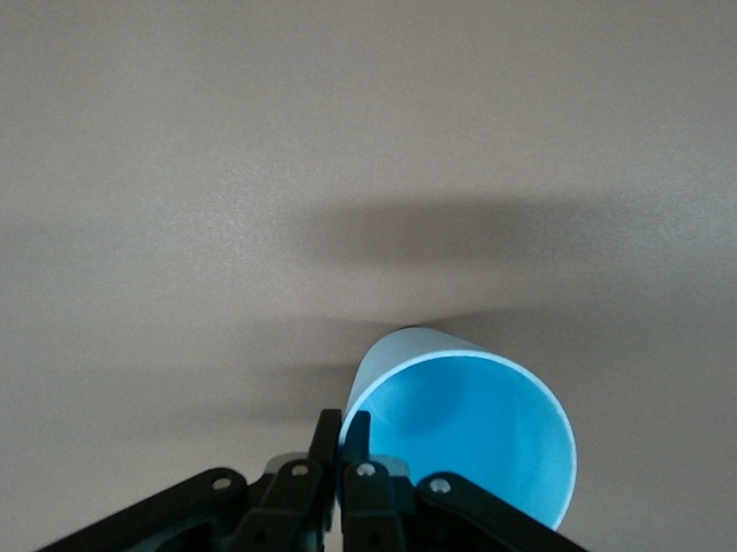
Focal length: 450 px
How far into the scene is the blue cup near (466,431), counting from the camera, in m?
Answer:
The blue cup near (466,431) sits about 0.213 m away.
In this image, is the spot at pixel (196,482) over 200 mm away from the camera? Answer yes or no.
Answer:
no
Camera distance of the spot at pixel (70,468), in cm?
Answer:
Depth: 22.8 cm.
